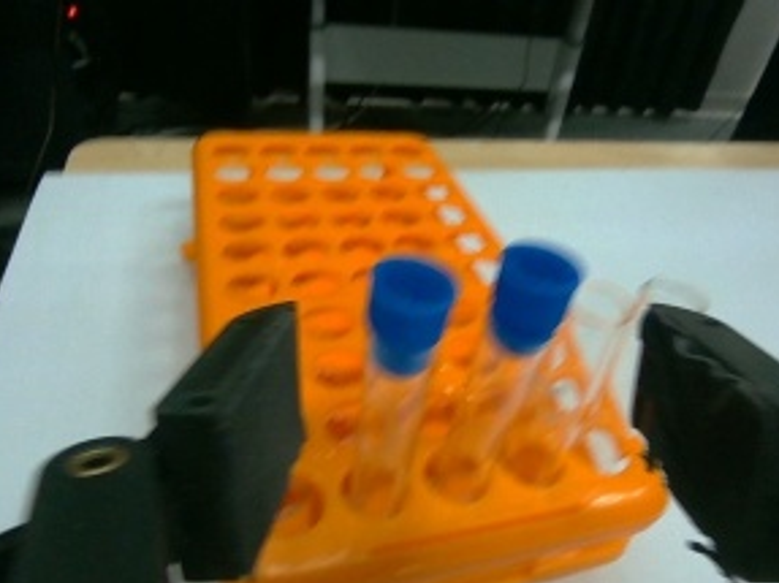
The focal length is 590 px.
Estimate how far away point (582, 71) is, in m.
2.262
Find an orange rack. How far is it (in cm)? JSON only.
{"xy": [324, 202], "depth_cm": 26.4}
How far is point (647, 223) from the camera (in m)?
0.395
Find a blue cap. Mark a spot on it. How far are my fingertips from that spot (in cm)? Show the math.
Where the fingertips would meet: pixel (465, 365), depth ≈ 11.4 cm
Blue cap: pixel (413, 288), depth ≈ 10.8 cm
Forward = object depth - fingertip depth = 10.8 - 11.4 = -0.6 cm
Right of the fingertips ≈ -1.0 cm
Down from the fingertips ≈ -1.4 cm
Distance = √(forward² + right² + down²) = √((-0.6)² + (-1.0)² + (-1.4)²) = 1.8 cm
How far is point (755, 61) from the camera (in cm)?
248.4
